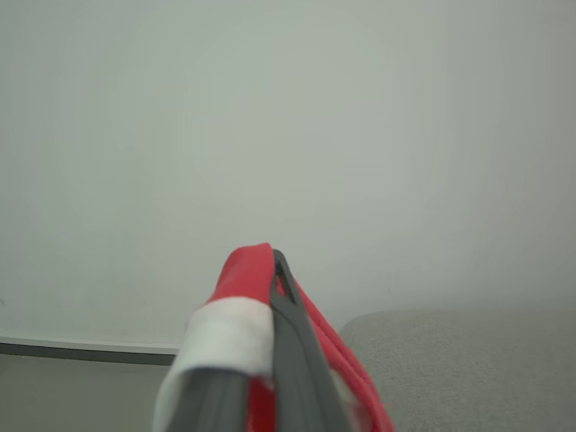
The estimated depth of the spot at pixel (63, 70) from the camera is 59.8 cm.
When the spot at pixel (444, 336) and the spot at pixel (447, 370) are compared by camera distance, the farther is the spot at pixel (444, 336).
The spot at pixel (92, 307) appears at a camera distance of 73.5 cm.
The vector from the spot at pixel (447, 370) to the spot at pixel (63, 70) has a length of 86.3 cm.
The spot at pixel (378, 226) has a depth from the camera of 68.0 cm.
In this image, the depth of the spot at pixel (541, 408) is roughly 27.5 cm.
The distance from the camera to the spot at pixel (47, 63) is 59.4 cm.
